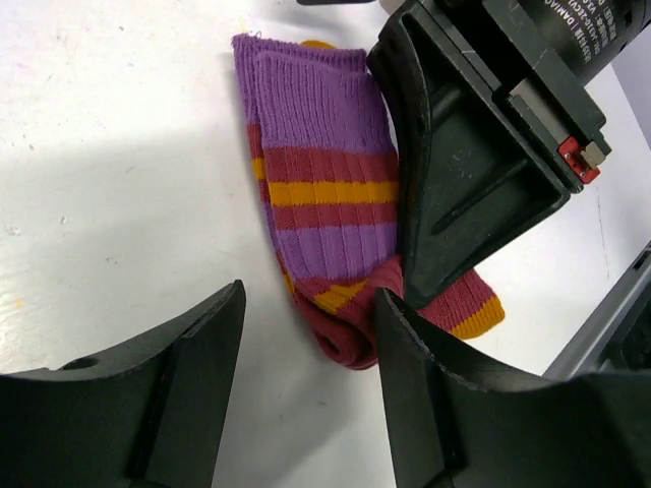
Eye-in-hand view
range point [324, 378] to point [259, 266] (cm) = 5.8
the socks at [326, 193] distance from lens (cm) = 17.7
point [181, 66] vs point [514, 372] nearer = point [514, 372]
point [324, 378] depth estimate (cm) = 17.9
